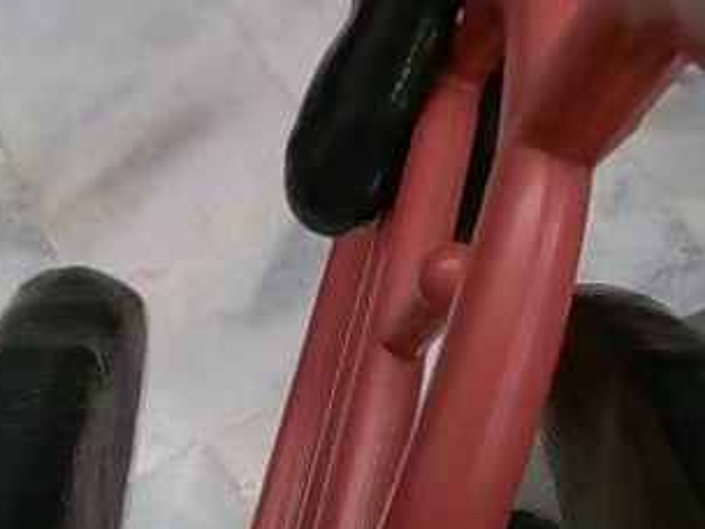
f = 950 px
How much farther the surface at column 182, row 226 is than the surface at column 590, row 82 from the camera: 0.92 m.
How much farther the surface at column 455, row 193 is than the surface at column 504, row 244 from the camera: 0.05 m.
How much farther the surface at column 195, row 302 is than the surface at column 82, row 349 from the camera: 0.88 m.
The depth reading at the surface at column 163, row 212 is 0.99 m.
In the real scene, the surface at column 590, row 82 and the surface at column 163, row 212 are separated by 0.95 m, point to point.
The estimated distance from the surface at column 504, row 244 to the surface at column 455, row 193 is 0.05 m.
